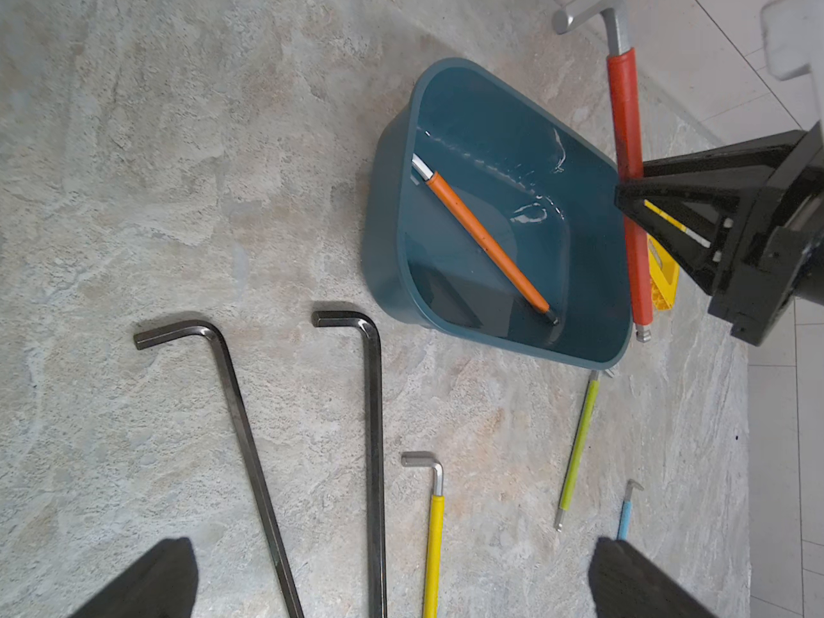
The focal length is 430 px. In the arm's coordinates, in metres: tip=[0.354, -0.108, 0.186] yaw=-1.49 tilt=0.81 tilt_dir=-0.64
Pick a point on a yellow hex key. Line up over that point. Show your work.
Yellow hex key: at (414, 458)
Spot straight below the gripper: (218, 441)
Gap right in the image ≈ 0.129 m
Gap up in the image ≈ -0.023 m
Image right, in the arm's axes = (cos(yaw), sin(yaw)) = (cos(-1.49), sin(-1.49)) = (0.081, -0.997)
Image up, in the arm's axes = (-sin(yaw), cos(yaw)) = (0.997, 0.081)
Move = gap right × image right + gap up × image up = 0.129 × (0.081, -0.997) + (-0.023) × (0.997, 0.081) = (-0.012, -0.130) m
New position = tip + move = (0.354, -0.108) + (-0.012, -0.130) = (0.342, -0.238) m
Length of the move = √((-0.012)² + (-0.130)²) = 0.131 m
Lined up already (within 0.02 m)? 0.131 ≥ 0.02, so no
